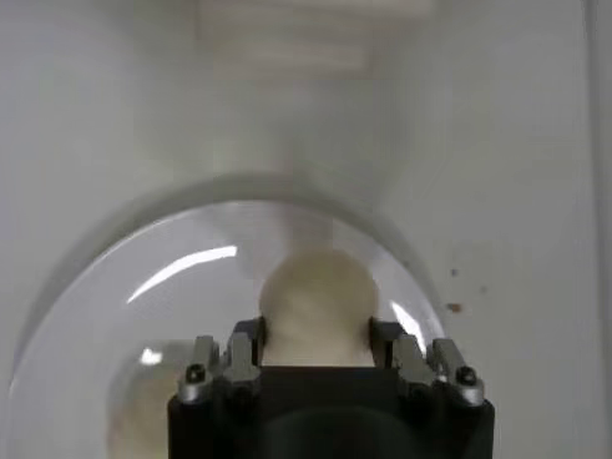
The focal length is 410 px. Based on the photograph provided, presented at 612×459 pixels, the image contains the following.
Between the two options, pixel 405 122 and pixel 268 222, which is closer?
pixel 268 222

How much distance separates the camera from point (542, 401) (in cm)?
38.3

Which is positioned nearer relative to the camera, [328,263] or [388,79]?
[328,263]

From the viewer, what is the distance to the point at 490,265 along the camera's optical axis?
0.376 m

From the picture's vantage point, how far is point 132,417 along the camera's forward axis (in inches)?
11.76

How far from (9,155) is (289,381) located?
10.86 inches

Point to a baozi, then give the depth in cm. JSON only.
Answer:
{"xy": [318, 307], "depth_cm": 21.9}

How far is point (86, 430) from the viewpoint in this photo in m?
0.289

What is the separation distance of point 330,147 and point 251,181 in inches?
2.90

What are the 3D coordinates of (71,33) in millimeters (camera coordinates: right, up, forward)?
(-179, 149, 305)

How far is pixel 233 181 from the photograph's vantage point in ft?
1.072

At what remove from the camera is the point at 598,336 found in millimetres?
391

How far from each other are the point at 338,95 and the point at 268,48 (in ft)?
0.229

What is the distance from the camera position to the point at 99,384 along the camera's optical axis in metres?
0.291

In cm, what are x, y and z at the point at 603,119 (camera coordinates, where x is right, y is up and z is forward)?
(27.3, 10.1, 37.7)

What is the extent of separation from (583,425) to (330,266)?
34.2 cm

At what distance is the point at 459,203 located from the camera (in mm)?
371

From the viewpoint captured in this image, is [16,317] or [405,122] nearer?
[16,317]
